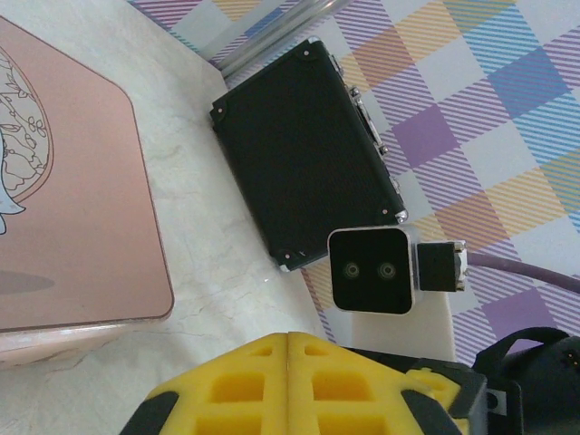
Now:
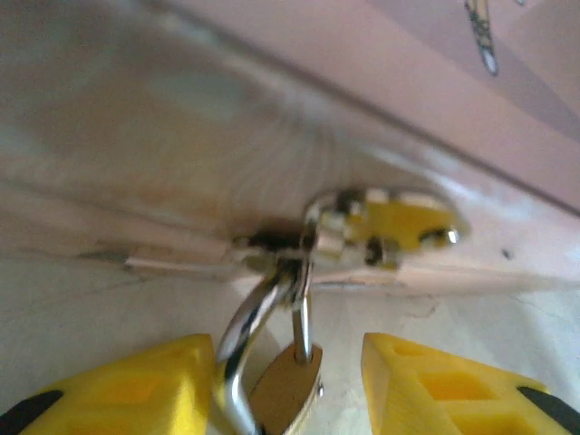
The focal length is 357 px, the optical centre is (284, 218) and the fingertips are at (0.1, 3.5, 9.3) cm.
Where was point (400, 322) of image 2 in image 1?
[45, 378]
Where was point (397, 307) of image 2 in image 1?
[42, 368]
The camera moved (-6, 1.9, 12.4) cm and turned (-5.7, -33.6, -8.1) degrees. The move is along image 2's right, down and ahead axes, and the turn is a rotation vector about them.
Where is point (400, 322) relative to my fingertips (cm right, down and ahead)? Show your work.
In image 1: (45, 378)
Lens distortion: small
Without the rotation = (45, 378) rotated by (5.7, 33.6, 8.1) degrees = (272, 298)
Parallax in x = 272 - 400 = -128 px
Pixels from centre = 272 - 284 = -12 px
Depth = (focal length * move right - pixels from centre * move ahead) / parallax = (357 * (-6) - (-12) * 12.4) / (-128) = (-2142 - (-148.8)) / (-128) = -1993.2 / (-128) = 15.6 cm
Right of the camera = (x - centre x) * depth / focal length = (400 - 284) * 15.6 / 357 = 5.1 cm
Down from the camera = (y - centre y) * depth / focal length = (322 - 218) * 15.6 / 357 = 4.5 cm
Offset = (right, down, depth) - fingertips = (5.1, 4.5, 15.6) - (0.1, 3.5, 9.3) = (5.0, 1.0, 6.3) cm
Would the fingertips close on that exact spot? no
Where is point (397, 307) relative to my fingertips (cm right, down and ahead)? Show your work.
In image 1: (42, 368)
Lens distortion: small
Without the rotation = (42, 368) rotated by (5.7, 33.6, 8.1) degrees = (271, 290)
Parallax in x = 271 - 397 = -126 px
Pixels from centre = 271 - 284 = -13 px
Depth = (focal length * move right - pixels from centre * move ahead) / parallax = (357 * (-6) - (-13) * 12.4) / (-126) = (-2142 - (-161.2)) / (-126) = -1980.8 / (-126) = 15.7 cm
Right of the camera = (x - centre x) * depth / focal length = (397 - 284) * 15.7 / 357 = 5.0 cm
Down from the camera = (y - centre y) * depth / focal length = (307 - 218) * 15.7 / 357 = 3.9 cm
Offset = (right, down, depth) - fingertips = (5.0, 3.9, 15.7) - (0.1, 3.5, 9.3) = (4.9, 0.4, 6.4) cm
Would the fingertips close on that exact spot? no
